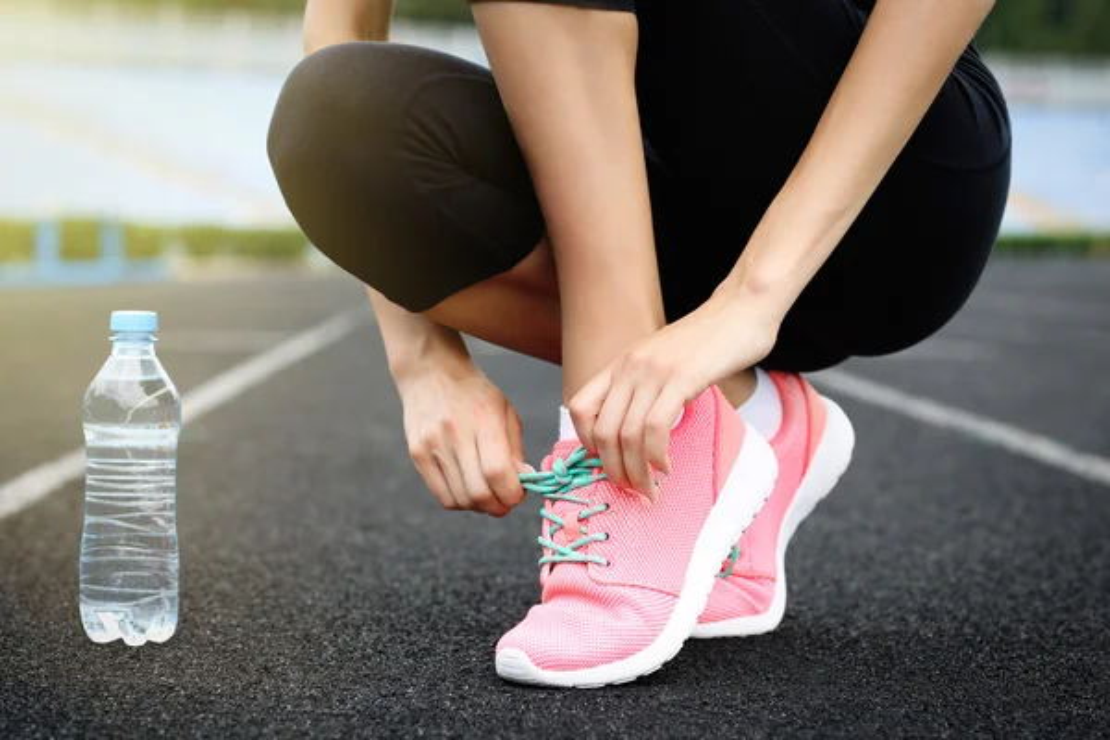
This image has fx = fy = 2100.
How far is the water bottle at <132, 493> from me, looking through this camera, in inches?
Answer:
The water bottle at <132, 493> sits about 60.9 in away.
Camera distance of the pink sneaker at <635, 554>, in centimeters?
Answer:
The depth is 118.7 cm.
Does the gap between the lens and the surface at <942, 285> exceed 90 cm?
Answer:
yep
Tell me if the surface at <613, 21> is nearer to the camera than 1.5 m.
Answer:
yep
